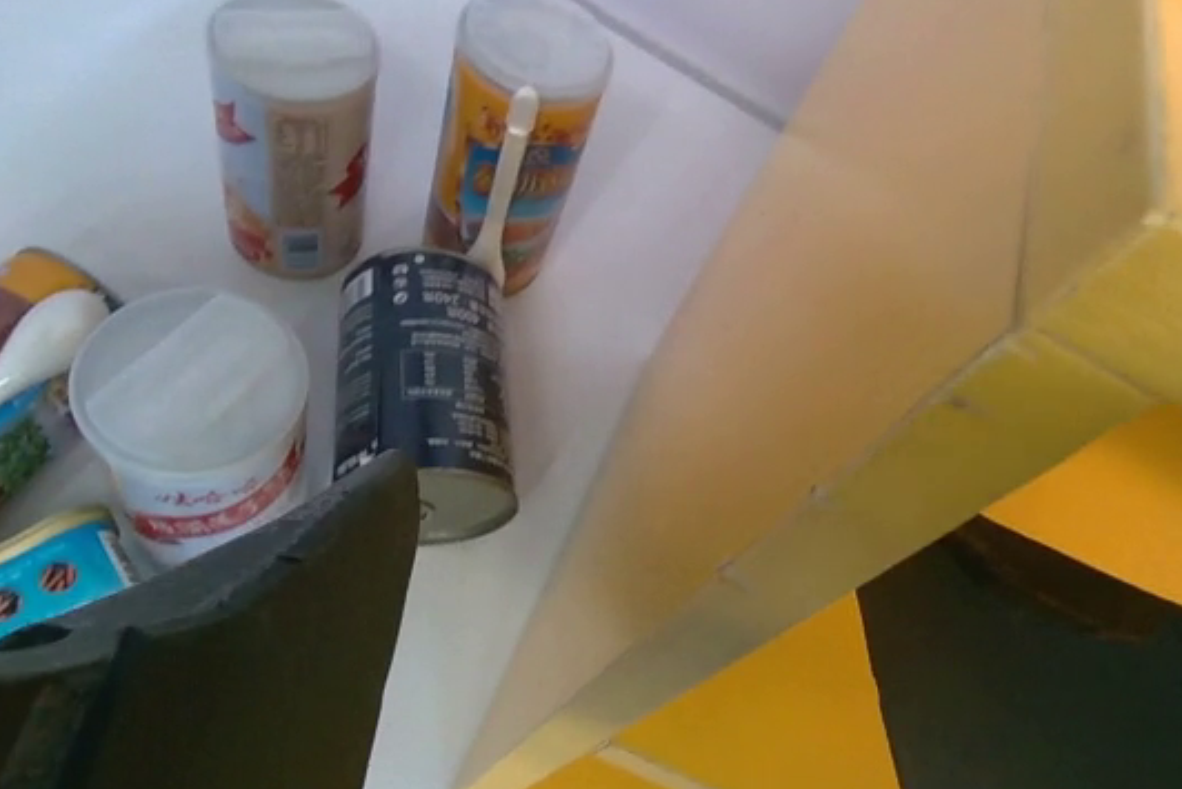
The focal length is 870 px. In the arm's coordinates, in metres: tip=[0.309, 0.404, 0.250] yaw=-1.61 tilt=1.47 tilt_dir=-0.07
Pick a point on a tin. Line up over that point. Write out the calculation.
Tin: pixel (67, 563)
Where the gripper would land: (453, 724)
Error right in the picture ≈ -0.138 m
Error up in the picture ≈ 0.034 m
Picture right, in the arm's axes = (cos(yaw), sin(yaw)) = (cos(-1.61), sin(-1.61)) = (-0.039, -0.999)
Picture up, in the arm's axes = (-sin(yaw), cos(yaw)) = (0.999, -0.039)
Move = error right · picture right + error up · picture up = -0.138 · (-0.039, -0.999) + 0.034 · (0.999, -0.039) = (0.039, 0.137) m
Target = tip + move = (0.309, 0.404) + (0.039, 0.137) = (0.348, 0.541) m
Length of the move = √(0.039² + 0.137²) = 0.142 m
Lined up to begin with (within 0.02 m)? 0.142 ≥ 0.02, so no
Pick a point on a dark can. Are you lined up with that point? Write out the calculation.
Dark can: pixel (418, 358)
Where the gripper would land: (453, 724)
Error right in the picture ≈ -0.036 m
Error up in the picture ≈ 0.122 m
Picture right, in the arm's axes = (cos(yaw), sin(yaw)) = (cos(-1.61), sin(-1.61)) = (-0.039, -0.999)
Picture up, in the arm's axes = (-sin(yaw), cos(yaw)) = (0.999, -0.039)
Move = error right · picture right + error up · picture up = -0.036 · (-0.039, -0.999) + 0.122 · (0.999, -0.039) = (0.123, 0.031) m
Target = tip + move = (0.309, 0.404) + (0.123, 0.031) = (0.432, 0.435) m
Length of the move = √(0.123² + 0.031²) = 0.127 m
Lined up (within 0.02 m)? 0.127 ≥ 0.02, so no
